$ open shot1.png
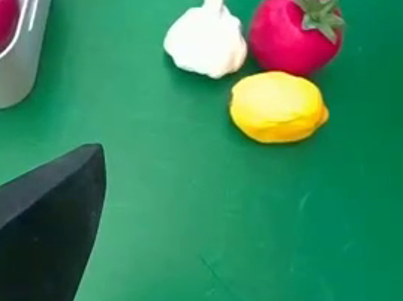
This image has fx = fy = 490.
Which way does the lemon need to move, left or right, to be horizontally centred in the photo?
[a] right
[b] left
[b] left

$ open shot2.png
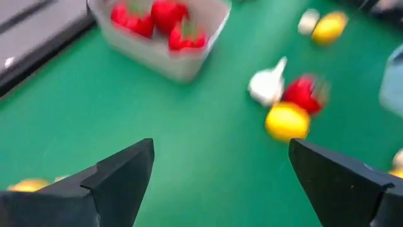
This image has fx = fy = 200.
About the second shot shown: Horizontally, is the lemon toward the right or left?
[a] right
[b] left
[a] right

